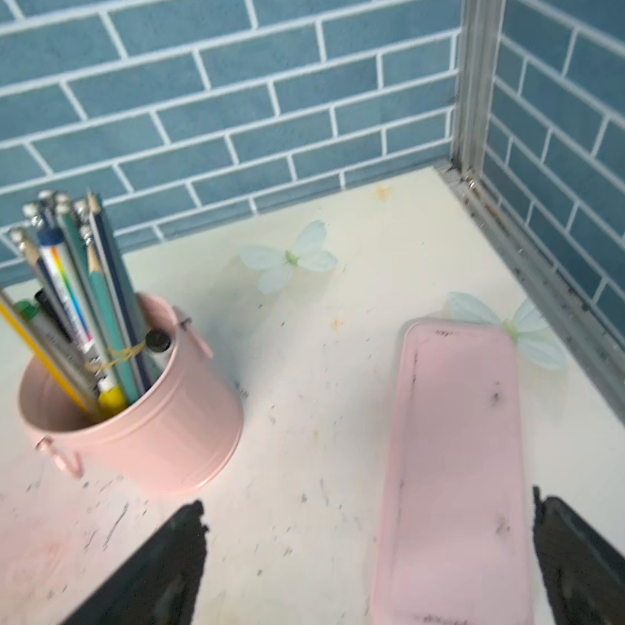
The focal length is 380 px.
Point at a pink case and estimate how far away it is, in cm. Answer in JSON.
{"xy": [453, 446], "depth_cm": 26.6}
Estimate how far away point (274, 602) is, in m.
0.246
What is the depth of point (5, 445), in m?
0.335
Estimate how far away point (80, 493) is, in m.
0.302
